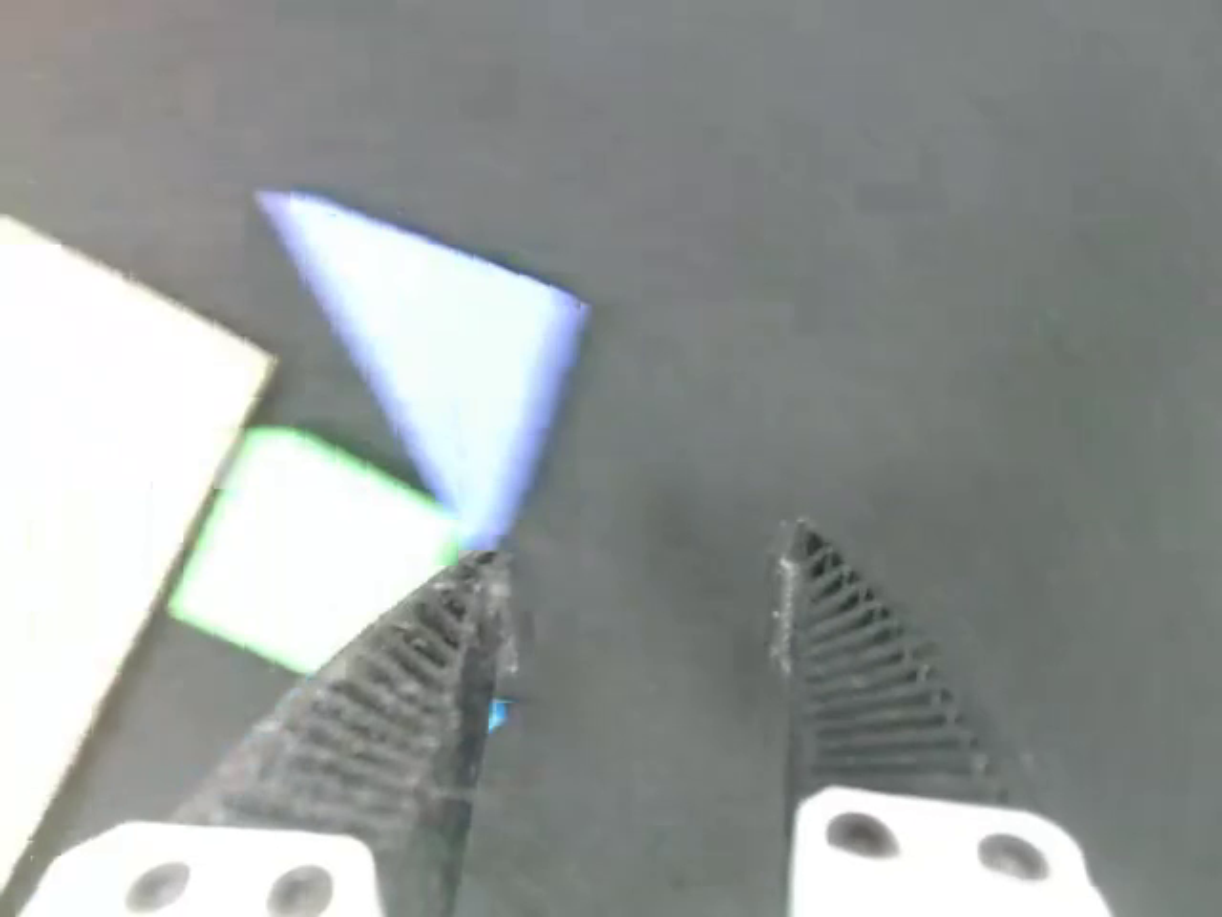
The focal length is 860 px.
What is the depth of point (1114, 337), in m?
0.170
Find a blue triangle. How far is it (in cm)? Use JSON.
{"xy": [443, 344], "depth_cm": 15.1}
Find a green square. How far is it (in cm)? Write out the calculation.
Location: (302, 547)
Opposite edges: (274, 661), (364, 463)
Apparent size = sqrt((364 - 274)**2 + (661 - 463)**2) = 217 px
True size ~ 3.7 cm
Depth = focal length * true size / apparent size = 860 * 3.7 / 217 = 14.7 cm
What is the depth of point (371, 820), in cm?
7.9
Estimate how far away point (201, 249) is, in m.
0.145
